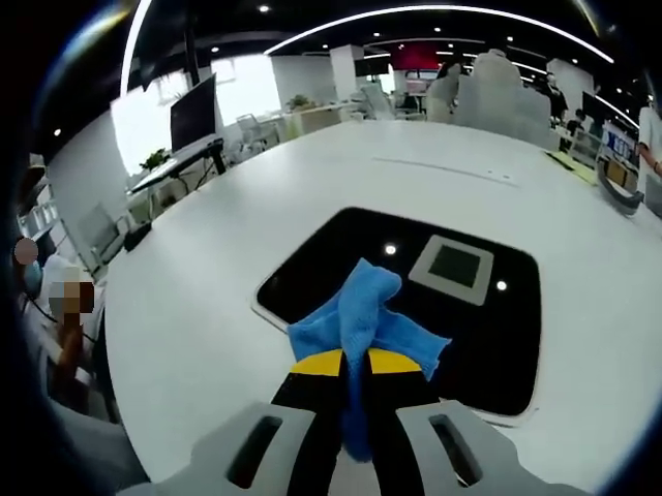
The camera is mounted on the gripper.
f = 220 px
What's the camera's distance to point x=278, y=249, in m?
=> 0.230
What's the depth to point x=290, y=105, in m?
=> 3.365
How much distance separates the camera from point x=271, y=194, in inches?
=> 13.8
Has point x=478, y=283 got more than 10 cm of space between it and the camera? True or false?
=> true
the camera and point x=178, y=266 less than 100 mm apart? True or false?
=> false
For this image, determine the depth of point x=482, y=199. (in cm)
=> 25.4
